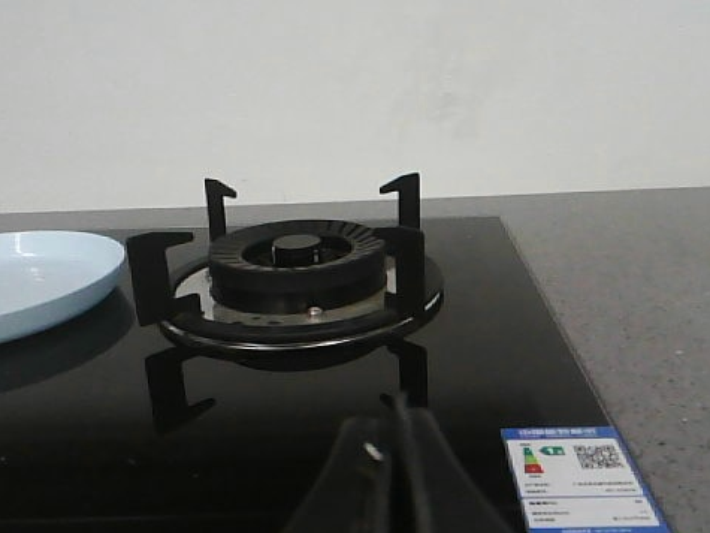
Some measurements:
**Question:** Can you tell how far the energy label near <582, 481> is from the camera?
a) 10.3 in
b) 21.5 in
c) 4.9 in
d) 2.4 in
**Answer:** a) 10.3 in

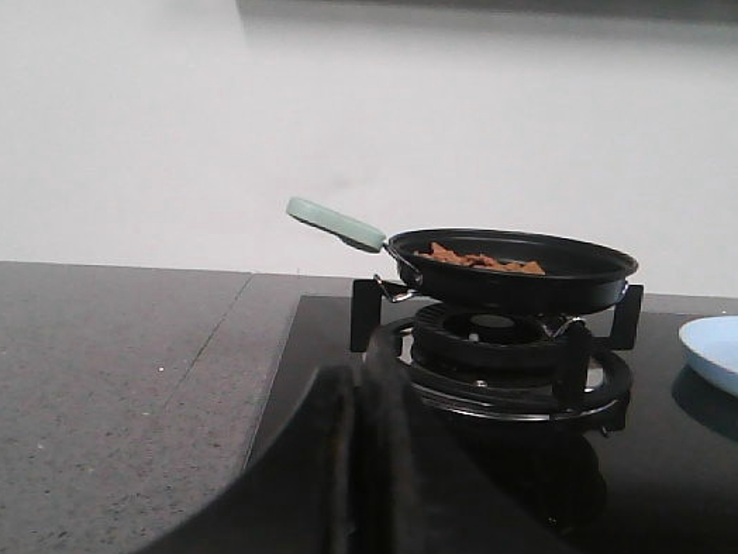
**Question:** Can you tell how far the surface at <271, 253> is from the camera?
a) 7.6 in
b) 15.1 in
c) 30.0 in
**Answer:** c) 30.0 in

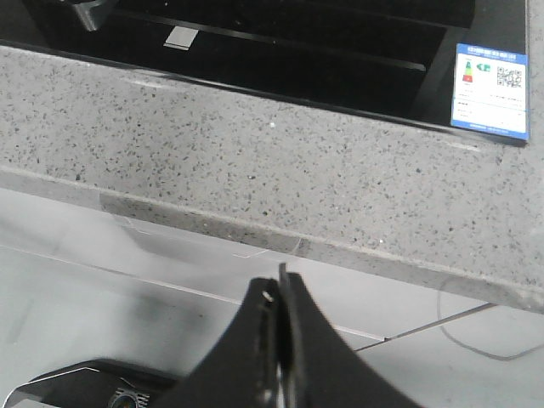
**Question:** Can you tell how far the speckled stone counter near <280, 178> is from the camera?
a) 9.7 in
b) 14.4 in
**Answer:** a) 9.7 in

